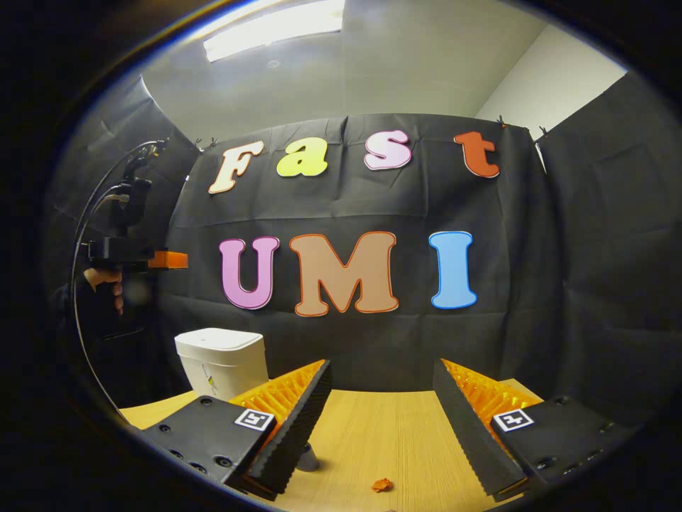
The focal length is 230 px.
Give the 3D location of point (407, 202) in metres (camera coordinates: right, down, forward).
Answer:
(0.183, -0.177, 0.631)

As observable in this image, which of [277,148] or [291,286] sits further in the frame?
[277,148]

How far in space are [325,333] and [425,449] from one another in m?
0.430

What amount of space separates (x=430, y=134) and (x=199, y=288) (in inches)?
40.36

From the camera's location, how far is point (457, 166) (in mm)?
621

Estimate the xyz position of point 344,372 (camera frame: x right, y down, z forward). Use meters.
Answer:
(0.000, 0.367, 0.586)

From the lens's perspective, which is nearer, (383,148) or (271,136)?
(383,148)

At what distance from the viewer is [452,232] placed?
0.592 metres

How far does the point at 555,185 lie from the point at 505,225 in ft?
1.059

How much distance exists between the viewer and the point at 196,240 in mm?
798

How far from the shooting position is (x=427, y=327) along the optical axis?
562mm

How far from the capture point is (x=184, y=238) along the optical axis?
2.690ft

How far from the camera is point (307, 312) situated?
63.5 cm

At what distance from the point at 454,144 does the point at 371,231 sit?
449 millimetres

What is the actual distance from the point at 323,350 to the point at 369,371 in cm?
14.5

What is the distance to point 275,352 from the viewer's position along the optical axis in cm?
63.8

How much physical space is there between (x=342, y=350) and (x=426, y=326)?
24.3 centimetres

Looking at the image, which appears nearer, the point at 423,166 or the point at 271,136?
the point at 423,166

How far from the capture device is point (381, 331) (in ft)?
1.918

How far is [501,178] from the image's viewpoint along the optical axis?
587 millimetres

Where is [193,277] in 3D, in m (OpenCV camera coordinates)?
(-0.578, 0.075, 0.772)
